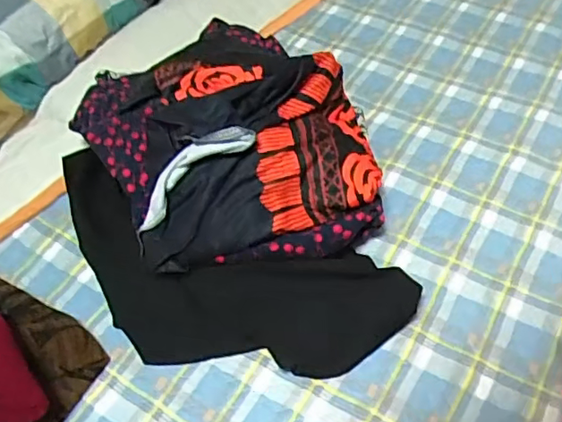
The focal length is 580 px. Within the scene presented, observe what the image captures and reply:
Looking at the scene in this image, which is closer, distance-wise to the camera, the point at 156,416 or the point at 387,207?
the point at 156,416

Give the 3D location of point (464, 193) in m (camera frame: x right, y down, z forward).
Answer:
(0.240, -0.023, 0.757)

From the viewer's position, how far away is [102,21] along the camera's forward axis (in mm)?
924

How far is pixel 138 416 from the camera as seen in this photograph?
24.01 inches

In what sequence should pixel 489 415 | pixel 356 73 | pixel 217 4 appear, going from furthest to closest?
pixel 217 4, pixel 356 73, pixel 489 415

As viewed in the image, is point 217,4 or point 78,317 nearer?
point 78,317

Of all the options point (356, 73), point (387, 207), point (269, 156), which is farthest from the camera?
point (356, 73)

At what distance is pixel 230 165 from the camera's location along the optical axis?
0.640m

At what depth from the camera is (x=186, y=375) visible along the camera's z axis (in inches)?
24.92

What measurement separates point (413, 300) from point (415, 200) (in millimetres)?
159

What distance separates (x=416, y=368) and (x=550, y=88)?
1.698 feet

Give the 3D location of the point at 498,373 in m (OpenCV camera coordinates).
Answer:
(0.227, 0.170, 0.605)

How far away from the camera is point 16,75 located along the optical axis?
835 mm

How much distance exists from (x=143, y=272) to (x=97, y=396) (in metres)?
0.144

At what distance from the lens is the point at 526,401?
58.4 cm

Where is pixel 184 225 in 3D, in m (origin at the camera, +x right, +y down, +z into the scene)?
(-0.107, 0.016, 0.644)

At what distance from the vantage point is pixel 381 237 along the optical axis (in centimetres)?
71.9

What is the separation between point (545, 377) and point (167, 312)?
1.364ft

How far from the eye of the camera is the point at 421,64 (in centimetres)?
93.2

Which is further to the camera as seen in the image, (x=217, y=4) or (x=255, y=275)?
(x=217, y=4)

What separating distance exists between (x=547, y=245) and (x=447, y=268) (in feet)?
0.423

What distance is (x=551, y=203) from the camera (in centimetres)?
73.7

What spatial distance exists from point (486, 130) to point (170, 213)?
0.470 meters
